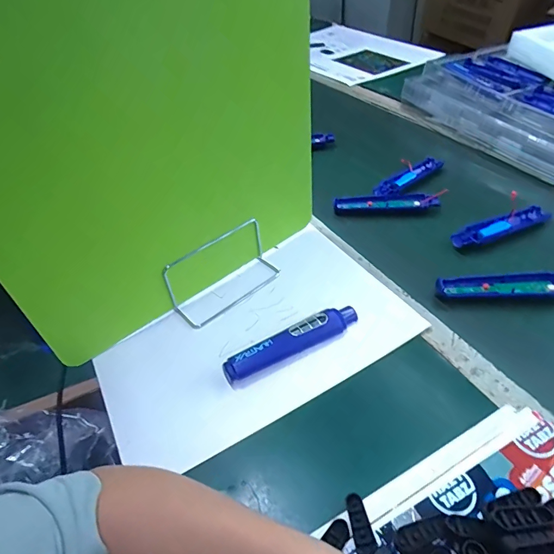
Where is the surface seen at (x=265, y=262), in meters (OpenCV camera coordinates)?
(-0.017, -0.022, 0.591)

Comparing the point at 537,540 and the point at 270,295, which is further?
the point at 270,295

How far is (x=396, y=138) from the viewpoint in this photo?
1082 mm

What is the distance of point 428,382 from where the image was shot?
433 millimetres

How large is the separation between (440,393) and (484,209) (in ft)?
1.501

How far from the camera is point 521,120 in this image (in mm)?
747

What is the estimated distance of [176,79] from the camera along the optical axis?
35.2cm

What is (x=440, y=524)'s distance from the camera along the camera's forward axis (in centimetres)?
31.2

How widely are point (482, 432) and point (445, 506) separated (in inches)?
3.20

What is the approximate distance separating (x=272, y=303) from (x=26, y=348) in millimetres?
1349

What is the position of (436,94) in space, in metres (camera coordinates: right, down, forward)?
(0.349, -0.398, 0.866)

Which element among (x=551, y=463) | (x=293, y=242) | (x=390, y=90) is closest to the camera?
(x=551, y=463)

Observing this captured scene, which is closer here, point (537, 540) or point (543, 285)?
point (537, 540)

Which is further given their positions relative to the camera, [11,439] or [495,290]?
[11,439]

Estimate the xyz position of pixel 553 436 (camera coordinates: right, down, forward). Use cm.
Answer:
(24.9, 14.4, 35.8)

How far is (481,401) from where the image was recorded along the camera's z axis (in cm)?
40.8

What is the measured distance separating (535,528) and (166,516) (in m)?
0.272

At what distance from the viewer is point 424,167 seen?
0.757 meters

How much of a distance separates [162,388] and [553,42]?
108.4 centimetres

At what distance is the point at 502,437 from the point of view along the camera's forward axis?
14.42 inches

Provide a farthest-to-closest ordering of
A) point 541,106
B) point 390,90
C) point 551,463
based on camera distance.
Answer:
1. point 390,90
2. point 541,106
3. point 551,463

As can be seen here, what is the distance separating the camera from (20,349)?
1.470 m

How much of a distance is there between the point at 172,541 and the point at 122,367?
0.242 metres
